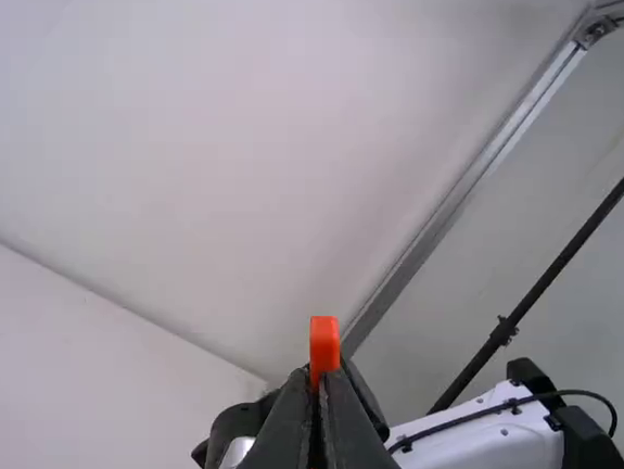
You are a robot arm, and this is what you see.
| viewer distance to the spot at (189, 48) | 78.2 cm. |
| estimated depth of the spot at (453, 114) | 85.6 cm. |
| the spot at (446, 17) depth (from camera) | 80.3 cm. |
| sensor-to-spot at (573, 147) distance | 87.9 cm. |
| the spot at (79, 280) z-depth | 88.3 cm. |
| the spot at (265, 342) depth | 95.8 cm. |
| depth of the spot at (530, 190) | 89.9 cm. |
